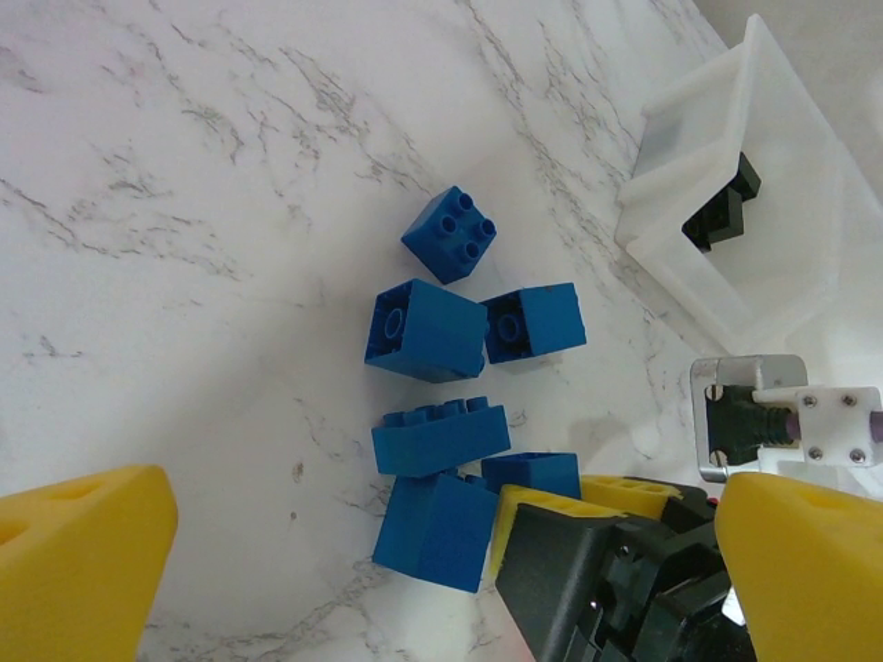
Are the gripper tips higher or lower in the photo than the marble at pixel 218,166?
lower
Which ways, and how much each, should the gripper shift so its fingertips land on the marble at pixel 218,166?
0.089 m left; 0.025 m up; 0.143 m forward
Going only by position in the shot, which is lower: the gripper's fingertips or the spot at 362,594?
the spot at 362,594
